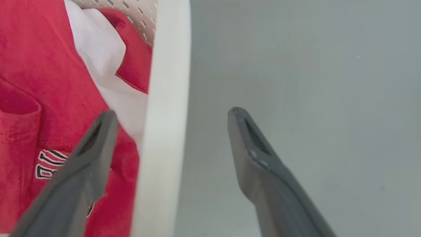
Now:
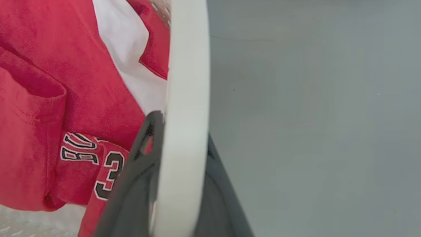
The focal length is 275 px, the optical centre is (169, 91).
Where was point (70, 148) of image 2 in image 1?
[45, 166]
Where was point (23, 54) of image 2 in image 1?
out of view
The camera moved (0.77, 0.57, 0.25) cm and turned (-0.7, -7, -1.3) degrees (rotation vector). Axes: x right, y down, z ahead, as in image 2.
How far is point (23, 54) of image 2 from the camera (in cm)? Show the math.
Same point in image 1: out of view, so can't triangulate
Depth ≈ 17.2 cm
